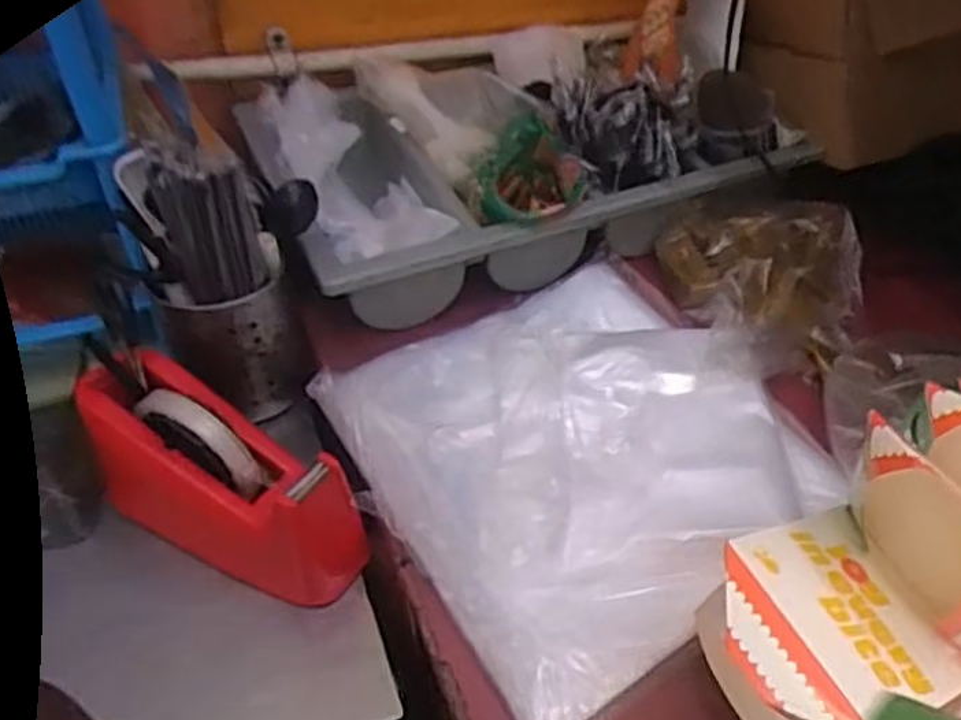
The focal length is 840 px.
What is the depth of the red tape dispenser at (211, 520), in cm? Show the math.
Endpoints: (74, 391), (366, 565)
True size ~ 22.7 cm
Size in the image = sqrt((366 - 74)**2 + (565 - 391)**2) = 340 px
Depth = focal length * true size / size in the image = 840 * 22.7 / 340 = 56.1 cm
